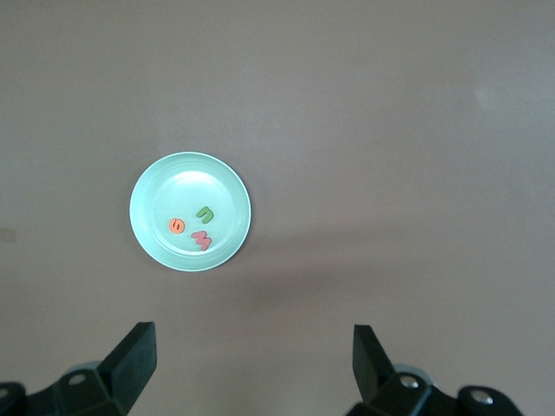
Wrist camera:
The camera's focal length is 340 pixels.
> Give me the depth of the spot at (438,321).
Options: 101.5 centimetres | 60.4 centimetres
60.4 centimetres
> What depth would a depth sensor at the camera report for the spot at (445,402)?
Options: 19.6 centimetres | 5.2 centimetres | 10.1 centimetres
10.1 centimetres
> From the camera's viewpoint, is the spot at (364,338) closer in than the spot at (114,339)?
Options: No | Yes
Yes
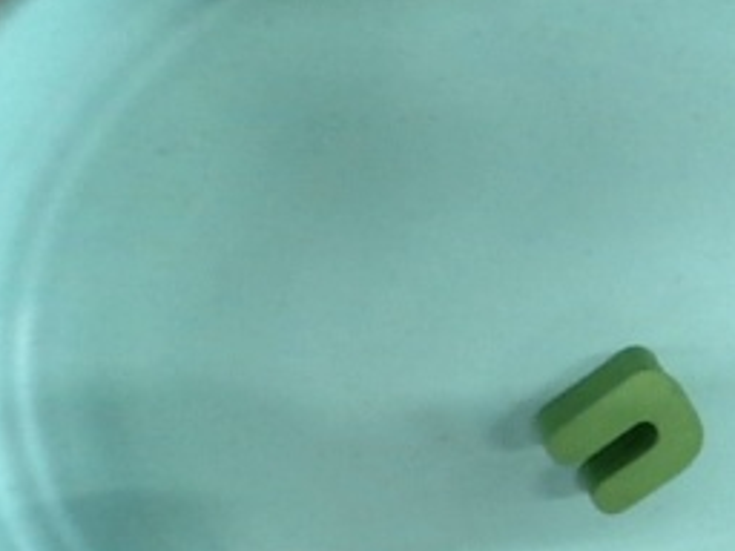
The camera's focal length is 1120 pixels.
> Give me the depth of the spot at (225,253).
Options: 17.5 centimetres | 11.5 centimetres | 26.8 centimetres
17.5 centimetres
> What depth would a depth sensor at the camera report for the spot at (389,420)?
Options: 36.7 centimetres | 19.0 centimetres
19.0 centimetres
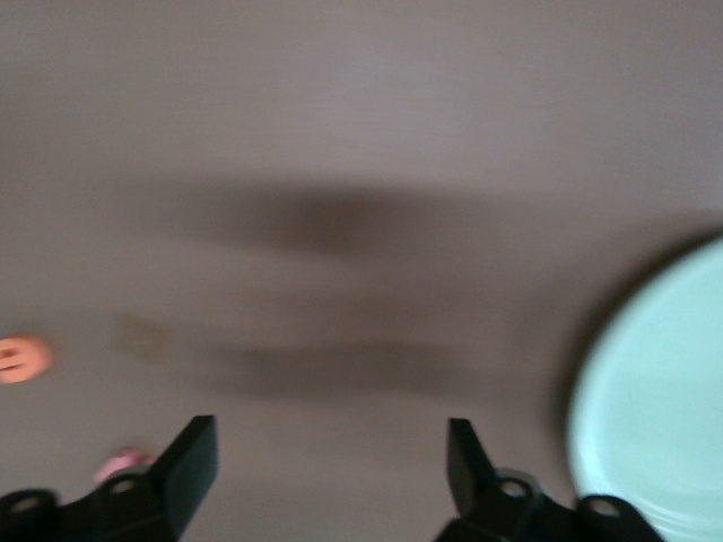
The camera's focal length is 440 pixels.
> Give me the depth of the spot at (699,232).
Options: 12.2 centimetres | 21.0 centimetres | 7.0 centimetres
21.0 centimetres
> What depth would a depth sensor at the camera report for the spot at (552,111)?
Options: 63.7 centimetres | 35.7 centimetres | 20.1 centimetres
20.1 centimetres
